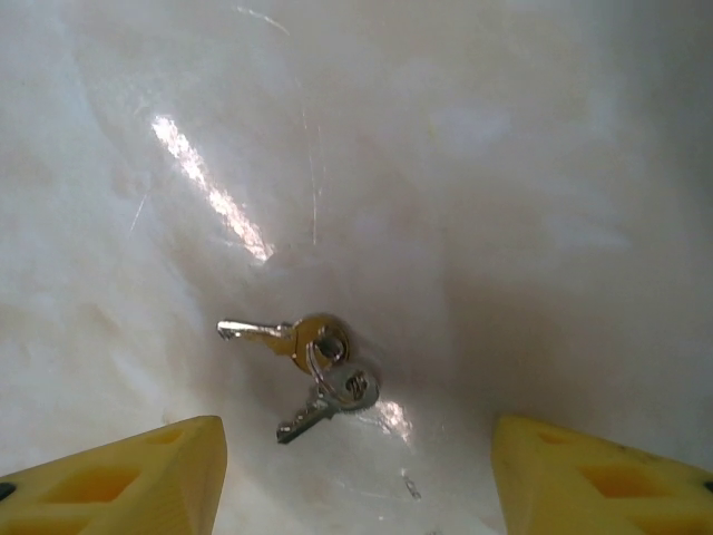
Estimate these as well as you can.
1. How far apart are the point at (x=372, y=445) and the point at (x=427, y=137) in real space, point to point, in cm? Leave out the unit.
6.8
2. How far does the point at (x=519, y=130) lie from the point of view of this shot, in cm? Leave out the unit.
7.8
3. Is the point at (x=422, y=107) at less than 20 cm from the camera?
Yes.
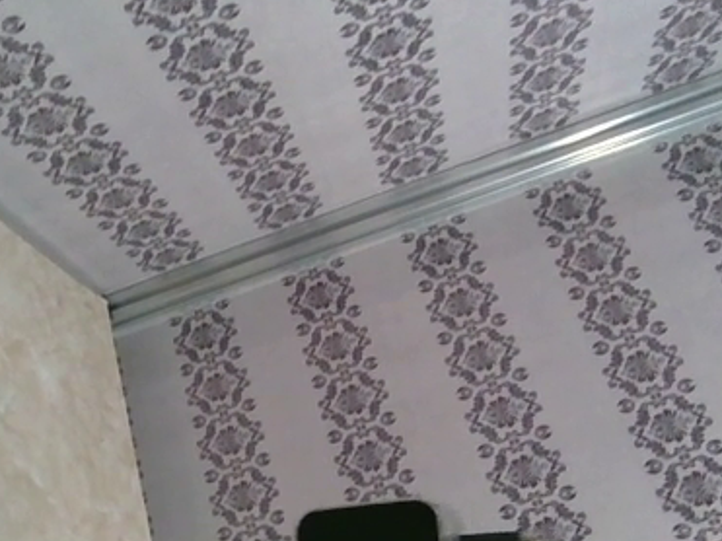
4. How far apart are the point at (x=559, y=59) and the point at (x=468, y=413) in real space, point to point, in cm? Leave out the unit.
33.3
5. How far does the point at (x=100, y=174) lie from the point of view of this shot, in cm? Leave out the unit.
65.6
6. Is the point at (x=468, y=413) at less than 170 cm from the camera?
Yes.
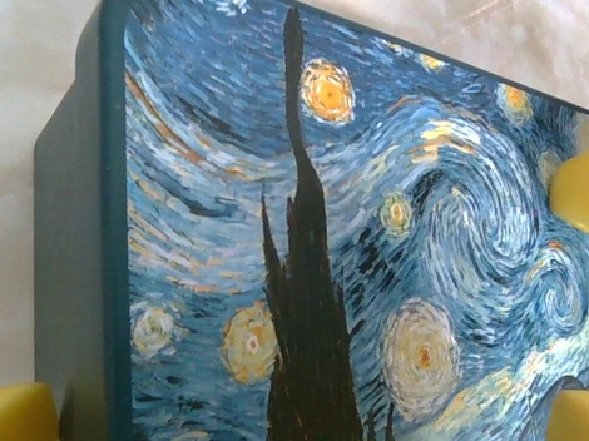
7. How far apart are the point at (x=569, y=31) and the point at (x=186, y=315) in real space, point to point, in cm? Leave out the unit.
37.9
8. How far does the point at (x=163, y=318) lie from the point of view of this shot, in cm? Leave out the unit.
6.7
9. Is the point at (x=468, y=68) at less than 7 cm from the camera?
No.
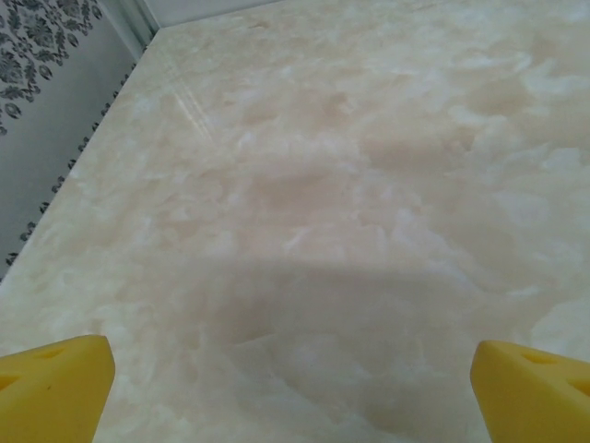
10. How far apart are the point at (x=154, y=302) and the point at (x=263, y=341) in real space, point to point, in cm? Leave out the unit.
7.8
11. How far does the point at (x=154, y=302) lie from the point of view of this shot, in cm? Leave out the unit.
22.2
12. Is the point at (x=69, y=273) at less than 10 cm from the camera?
No.
